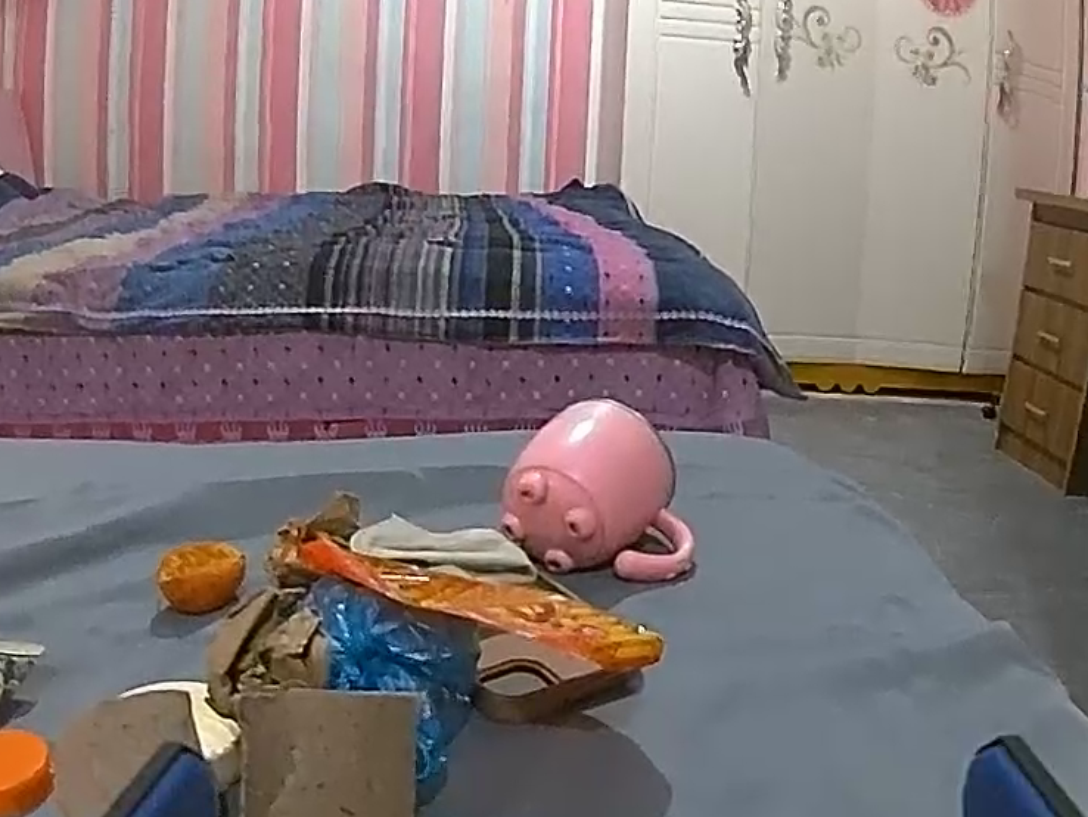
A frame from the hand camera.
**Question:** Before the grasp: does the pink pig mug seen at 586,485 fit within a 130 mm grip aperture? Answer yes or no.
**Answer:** Yes.

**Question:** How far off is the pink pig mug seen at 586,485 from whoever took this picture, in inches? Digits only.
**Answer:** 17.7

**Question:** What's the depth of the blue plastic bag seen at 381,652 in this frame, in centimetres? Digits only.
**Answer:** 31.8

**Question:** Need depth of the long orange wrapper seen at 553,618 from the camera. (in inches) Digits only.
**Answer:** 12.8

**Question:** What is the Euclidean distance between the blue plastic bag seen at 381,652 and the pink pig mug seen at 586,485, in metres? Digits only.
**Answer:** 0.163

